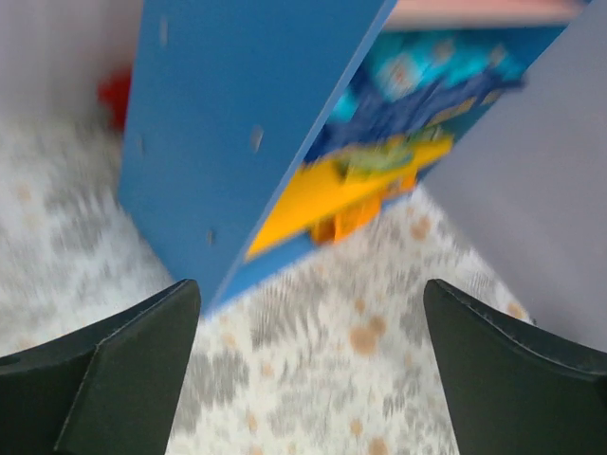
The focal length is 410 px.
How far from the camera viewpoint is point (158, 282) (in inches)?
19.83

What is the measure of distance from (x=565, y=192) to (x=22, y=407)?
0.828 metres

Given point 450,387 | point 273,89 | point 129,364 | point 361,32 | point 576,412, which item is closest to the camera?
point 576,412

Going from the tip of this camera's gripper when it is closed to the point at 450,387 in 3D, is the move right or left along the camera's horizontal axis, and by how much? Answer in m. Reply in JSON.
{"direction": "right", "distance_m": 0.040}

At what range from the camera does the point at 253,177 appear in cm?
35.0

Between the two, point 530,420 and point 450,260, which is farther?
point 450,260

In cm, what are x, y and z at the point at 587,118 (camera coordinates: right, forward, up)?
(47.0, 65.1, 18.1)

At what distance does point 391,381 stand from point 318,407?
122 mm

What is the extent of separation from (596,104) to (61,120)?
2.683 feet

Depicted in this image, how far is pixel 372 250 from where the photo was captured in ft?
2.271

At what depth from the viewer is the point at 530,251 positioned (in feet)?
2.563

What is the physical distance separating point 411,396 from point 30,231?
0.522 meters

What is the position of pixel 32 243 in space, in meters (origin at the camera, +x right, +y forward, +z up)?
(-0.306, 0.470, -0.018)

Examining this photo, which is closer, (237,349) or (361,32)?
(361,32)

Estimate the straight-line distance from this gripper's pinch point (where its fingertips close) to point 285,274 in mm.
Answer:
443

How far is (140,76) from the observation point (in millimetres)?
393

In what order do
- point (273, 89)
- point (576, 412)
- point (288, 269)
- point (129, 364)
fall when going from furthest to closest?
point (288, 269), point (273, 89), point (129, 364), point (576, 412)

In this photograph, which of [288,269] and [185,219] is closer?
[185,219]

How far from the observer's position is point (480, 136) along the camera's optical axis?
2.570ft

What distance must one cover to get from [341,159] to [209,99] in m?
0.236

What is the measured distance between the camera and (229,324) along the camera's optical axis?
1.670 ft

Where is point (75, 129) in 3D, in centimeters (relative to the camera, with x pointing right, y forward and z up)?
(-32.1, 58.5, 13.8)

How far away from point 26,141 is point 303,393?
0.482 meters

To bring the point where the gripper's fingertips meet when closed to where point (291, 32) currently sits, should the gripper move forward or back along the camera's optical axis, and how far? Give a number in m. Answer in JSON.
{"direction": "forward", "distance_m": 0.115}

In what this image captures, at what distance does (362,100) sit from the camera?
0.337m

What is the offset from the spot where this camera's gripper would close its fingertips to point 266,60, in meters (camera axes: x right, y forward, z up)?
(-0.029, 0.138, 0.137)

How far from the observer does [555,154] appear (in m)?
0.701
